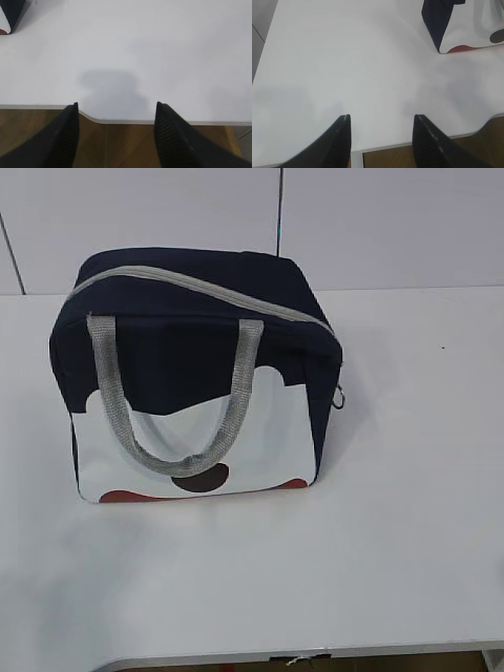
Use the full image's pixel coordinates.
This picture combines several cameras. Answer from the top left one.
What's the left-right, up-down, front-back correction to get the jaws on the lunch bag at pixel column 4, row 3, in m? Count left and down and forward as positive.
[0.206, -0.034, 0.321]
